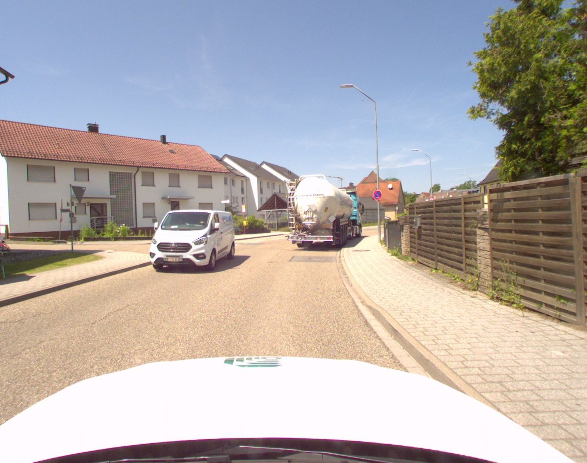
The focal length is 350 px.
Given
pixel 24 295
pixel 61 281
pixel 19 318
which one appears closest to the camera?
pixel 19 318

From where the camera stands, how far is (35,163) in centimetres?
2332

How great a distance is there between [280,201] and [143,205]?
2214cm

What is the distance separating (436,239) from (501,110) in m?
4.84

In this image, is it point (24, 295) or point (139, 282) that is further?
point (139, 282)

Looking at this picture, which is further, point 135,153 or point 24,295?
point 135,153

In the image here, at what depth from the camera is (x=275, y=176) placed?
218 ft

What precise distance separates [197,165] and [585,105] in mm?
33201

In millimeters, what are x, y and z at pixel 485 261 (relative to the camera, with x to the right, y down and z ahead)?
(3310, 527, 6820)

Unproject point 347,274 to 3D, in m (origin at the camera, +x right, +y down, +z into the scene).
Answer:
(1.43, 1.18, 10.31)

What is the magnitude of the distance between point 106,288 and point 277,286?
3.92 m

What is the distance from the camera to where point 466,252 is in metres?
7.58

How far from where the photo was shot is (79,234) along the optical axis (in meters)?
24.6

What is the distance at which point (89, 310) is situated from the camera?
575 centimetres

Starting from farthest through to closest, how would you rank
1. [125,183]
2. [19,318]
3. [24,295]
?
[125,183], [24,295], [19,318]

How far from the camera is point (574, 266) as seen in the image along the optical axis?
469 centimetres

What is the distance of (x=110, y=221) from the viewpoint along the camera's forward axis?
27.5 m

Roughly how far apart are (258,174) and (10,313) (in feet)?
176

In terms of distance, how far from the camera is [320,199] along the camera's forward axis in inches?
701

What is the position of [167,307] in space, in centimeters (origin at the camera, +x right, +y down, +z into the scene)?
(-232, 135, 621)

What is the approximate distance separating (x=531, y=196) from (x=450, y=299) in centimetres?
203

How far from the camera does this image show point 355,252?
1601cm

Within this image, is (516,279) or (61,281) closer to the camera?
(516,279)
